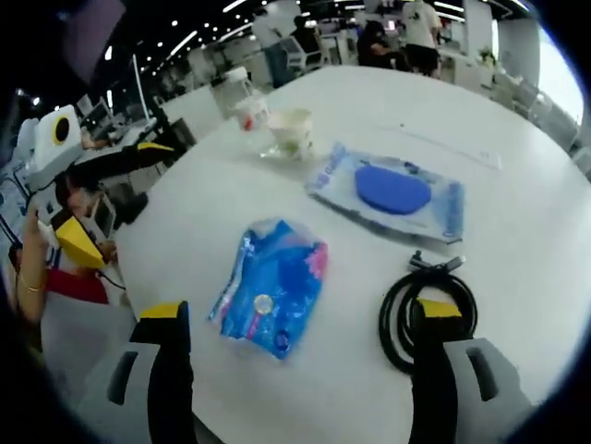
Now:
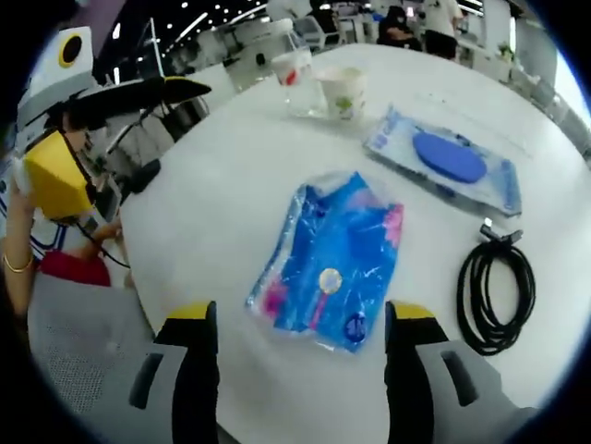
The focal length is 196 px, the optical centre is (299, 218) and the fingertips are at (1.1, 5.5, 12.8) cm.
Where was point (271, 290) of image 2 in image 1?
[226, 309]
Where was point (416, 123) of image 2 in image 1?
[362, 157]
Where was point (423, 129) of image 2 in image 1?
[368, 162]
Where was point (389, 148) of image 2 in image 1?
[329, 187]
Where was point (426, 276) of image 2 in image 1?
[348, 302]
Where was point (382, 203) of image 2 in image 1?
[308, 243]
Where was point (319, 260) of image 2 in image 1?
[255, 288]
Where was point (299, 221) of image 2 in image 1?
[246, 257]
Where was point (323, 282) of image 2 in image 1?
[257, 305]
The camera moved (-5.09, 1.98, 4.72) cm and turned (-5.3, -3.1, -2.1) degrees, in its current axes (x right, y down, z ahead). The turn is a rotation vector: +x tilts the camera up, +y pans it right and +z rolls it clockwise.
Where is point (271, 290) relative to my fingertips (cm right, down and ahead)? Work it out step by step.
In image 1: (226, 309)
Lens distortion: too large to triangulate
Depth ≈ 15.5 cm
Right of the camera ≈ -2.3 cm
Down from the camera ≈ 6.0 cm
Offset = (right, down, depth) - fingertips = (-2.3, 6.0, 15.5) - (1.1, 5.5, 12.8) = (-3.4, 0.5, 2.7) cm
Between the fingers? no
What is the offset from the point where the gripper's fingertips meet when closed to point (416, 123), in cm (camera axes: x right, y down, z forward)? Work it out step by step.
In image 1: (362, 157)
Lens distortion: too large to triangulate
Depth ≈ 22.3 cm
Right of the camera ≈ 17.1 cm
Down from the camera ≈ -13.9 cm
Offset = (right, down, depth) - fingertips = (17.1, -13.9, 22.3) - (1.1, 5.5, 12.8) = (16.0, -19.4, 9.5) cm
Between the fingers? no
